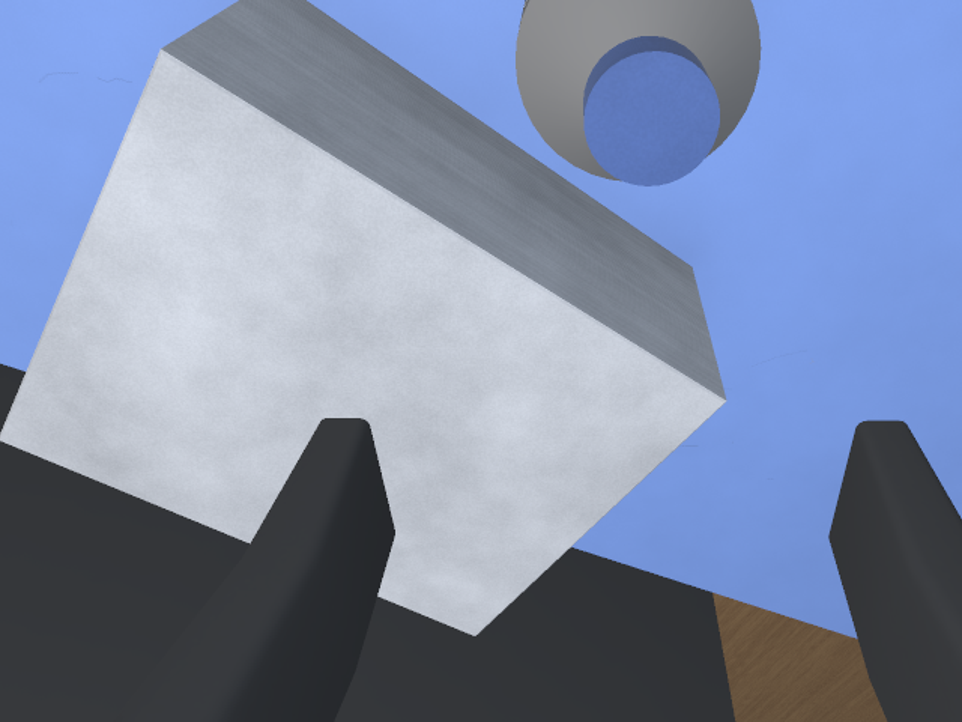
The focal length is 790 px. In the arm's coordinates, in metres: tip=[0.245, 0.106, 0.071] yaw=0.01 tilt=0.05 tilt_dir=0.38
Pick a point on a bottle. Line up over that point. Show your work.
Bottle: pixel (636, 81)
Spot straight below the gripper: (591, 151)
Offset right in the image: about 0.009 m
Offset up in the image: about 0.026 m
Image right, in the arm's axes = (cos(yaw), sin(yaw)) = (cos(0.01), sin(0.01)) = (1.000, 0.010)
Image up, in the arm's axes = (-sin(yaw), cos(yaw)) = (-0.010, 1.000)
Move = offset right * image right + offset up * image up = 0.009 * (1.000, 0.010) + 0.026 * (-0.010, 1.000) = (0.009, 0.026) m
New position = tip + move = (0.245, 0.106) + (0.009, 0.026) = (0.254, 0.132) m
Distance to move = sqrt(0.009^2 + 0.026^2) = 0.028 m
Lined up before moving (within 0.02 m)? 0.028 >= 0.02, so no
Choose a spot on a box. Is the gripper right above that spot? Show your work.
Box: pixel (366, 297)
Spot straight below the gripper: (591, 151)
Offset right in the image: about -0.072 m
Offset up in the image: about -0.052 m
Image right, in the arm's axes = (cos(yaw), sin(yaw)) = (cos(0.01), sin(0.01)) = (1.000, 0.010)
Image up, in the arm's axes = (-sin(yaw), cos(yaw)) = (-0.010, 1.000)
Move = offset right * image right + offset up * image up = -0.072 * (1.000, 0.010) + (-0.052) * (-0.010, 1.000) = (-0.071, -0.053) m
New position = tip + move = (0.245, 0.106) + (-0.071, -0.053) = (0.174, 0.053) m
Distance to move = sqrt((-0.071)^2 + (-0.053)^2) = 0.089 m
Lined up (within 0.02 m)? 0.089 >= 0.02, so no
